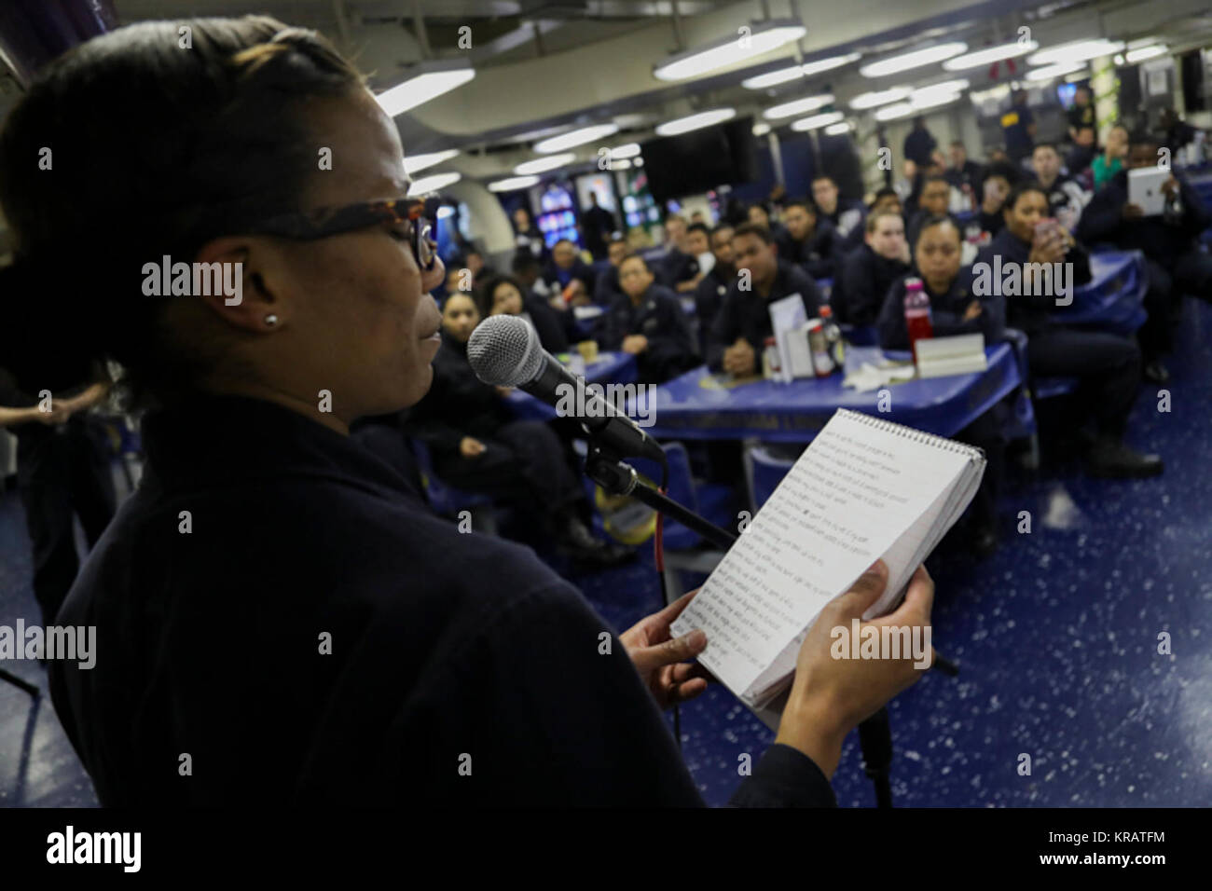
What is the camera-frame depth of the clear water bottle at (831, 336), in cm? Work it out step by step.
Edges: (824, 304), (841, 367)
Real size across the view ≈ 28.0 cm
Size in the image = √((841 − 824)² + (367 − 304)²) = 65 px
Focal length ≈ 850 px
Depth = focal length × real size / size in the image = 850 × 28.0 / 65 = 366.2 cm
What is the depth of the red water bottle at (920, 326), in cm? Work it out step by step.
Edges: (908, 278), (916, 364)
Real size across the view ≈ 36.1 cm
Size in the image = √((916 − 908)² + (364 − 278)²) = 86 px
Depth = focal length × real size / size in the image = 850 × 36.1 / 86 = 356.8 cm
